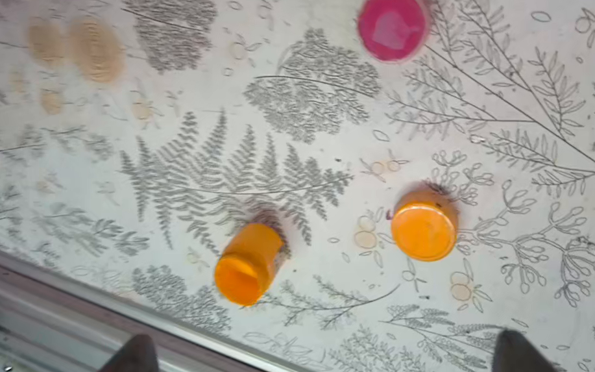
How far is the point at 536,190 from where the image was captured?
8.22 inches

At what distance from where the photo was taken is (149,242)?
1.063 ft

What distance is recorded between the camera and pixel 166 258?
32.5 cm

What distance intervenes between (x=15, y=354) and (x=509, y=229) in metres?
0.448

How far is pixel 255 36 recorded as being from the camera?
22.5cm

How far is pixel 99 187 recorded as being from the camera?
31.9 cm

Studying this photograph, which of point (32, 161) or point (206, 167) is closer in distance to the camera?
point (206, 167)

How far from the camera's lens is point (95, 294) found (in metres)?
0.379

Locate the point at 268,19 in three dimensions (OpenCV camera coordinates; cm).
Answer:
(-1.5, -8.2, 21.8)

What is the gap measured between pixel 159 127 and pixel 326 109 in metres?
0.111

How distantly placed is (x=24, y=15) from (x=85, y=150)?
0.292ft

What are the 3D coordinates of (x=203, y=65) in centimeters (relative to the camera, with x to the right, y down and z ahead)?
(-5.3, -6.5, 24.4)

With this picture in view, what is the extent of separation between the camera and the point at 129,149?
0.293 meters

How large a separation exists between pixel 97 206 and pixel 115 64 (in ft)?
0.350

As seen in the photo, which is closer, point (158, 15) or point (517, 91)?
point (517, 91)

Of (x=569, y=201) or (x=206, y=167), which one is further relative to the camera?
(x=206, y=167)

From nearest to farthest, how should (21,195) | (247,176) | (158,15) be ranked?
(158,15), (247,176), (21,195)

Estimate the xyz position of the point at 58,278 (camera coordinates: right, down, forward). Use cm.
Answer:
(-19.6, 6.7, 38.9)

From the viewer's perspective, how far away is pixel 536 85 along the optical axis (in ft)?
0.614

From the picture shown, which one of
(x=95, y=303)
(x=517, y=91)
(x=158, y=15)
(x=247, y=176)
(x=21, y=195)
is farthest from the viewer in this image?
(x=95, y=303)

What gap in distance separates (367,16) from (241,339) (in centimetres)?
23.4

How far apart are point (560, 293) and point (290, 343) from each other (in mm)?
172

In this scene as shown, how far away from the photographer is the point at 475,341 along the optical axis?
0.260 metres
